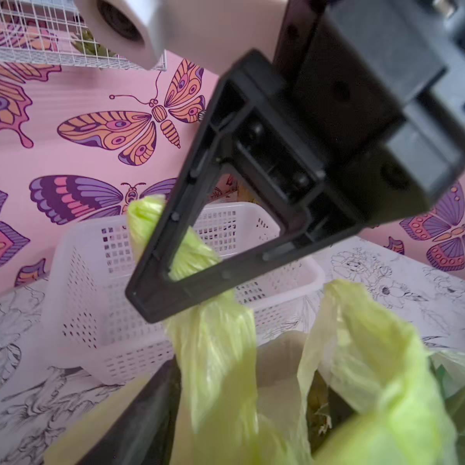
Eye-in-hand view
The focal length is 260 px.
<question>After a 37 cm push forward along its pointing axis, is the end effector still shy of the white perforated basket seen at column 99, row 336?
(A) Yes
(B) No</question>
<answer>(B) No</answer>
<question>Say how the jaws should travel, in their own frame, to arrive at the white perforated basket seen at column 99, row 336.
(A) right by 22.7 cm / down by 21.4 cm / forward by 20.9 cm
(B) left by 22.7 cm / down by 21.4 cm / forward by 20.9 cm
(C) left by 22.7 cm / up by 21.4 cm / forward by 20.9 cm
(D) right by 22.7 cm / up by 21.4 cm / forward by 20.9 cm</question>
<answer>(B) left by 22.7 cm / down by 21.4 cm / forward by 20.9 cm</answer>
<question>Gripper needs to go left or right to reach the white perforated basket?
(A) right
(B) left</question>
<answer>(B) left</answer>
